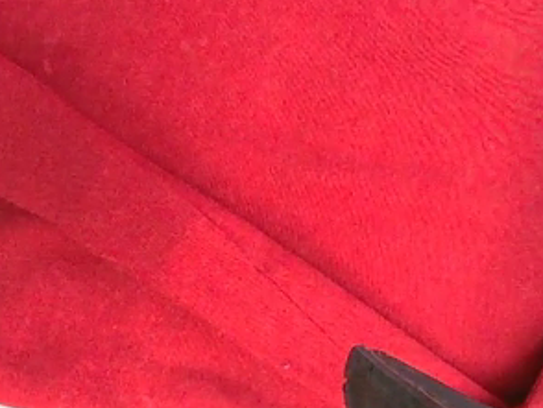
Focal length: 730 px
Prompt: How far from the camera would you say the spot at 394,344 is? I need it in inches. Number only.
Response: 11.6

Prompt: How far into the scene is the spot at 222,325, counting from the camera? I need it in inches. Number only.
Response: 9.7

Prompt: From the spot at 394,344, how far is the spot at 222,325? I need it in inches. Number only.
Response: 3.2

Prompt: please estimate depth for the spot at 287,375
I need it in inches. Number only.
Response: 10.7

